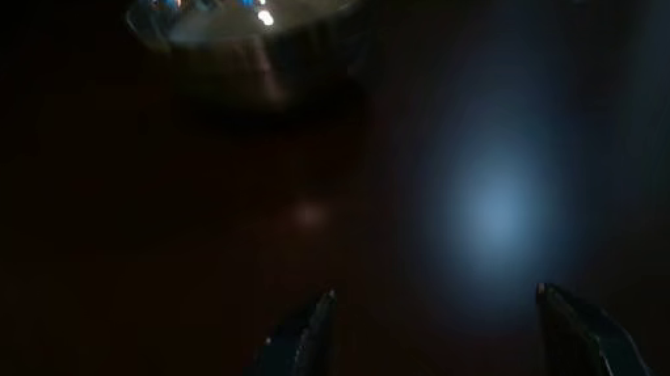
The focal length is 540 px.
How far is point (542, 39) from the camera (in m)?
0.38
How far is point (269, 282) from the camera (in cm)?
21.8
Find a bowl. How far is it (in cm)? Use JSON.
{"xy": [252, 16], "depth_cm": 36.9}
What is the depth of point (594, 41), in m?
0.37
